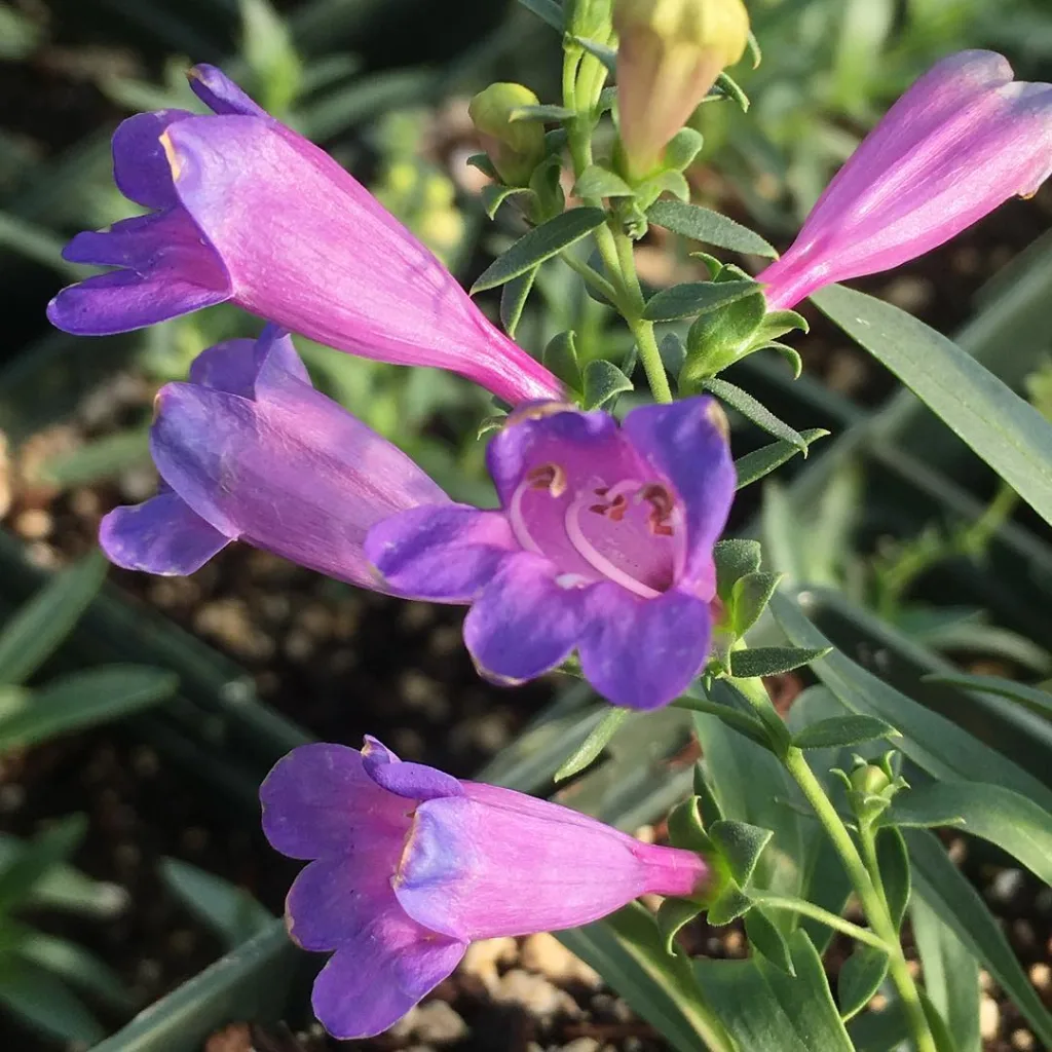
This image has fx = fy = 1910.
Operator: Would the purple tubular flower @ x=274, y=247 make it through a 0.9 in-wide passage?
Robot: yep
